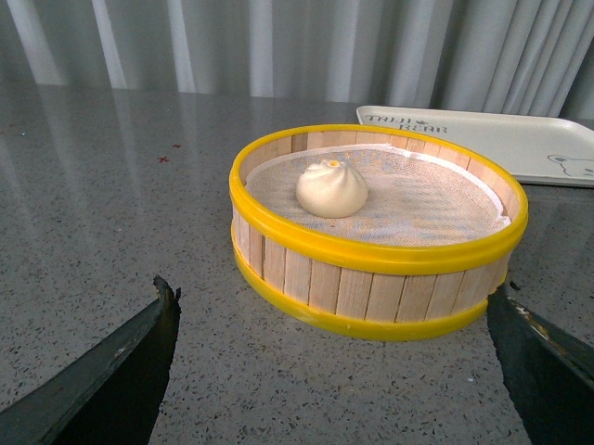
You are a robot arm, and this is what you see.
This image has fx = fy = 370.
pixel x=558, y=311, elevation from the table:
0.0 centimeters
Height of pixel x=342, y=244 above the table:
6.4 centimeters
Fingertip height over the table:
10.6 centimeters
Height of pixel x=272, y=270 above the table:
3.0 centimeters
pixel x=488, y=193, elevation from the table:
4.6 centimeters
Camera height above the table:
17.9 centimeters
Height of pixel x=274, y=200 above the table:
3.2 centimeters
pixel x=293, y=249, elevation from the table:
5.5 centimeters
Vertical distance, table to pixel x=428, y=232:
2.8 centimeters
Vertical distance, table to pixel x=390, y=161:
3.8 centimeters
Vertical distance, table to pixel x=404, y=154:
4.6 centimeters
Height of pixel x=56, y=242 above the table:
0.0 centimeters
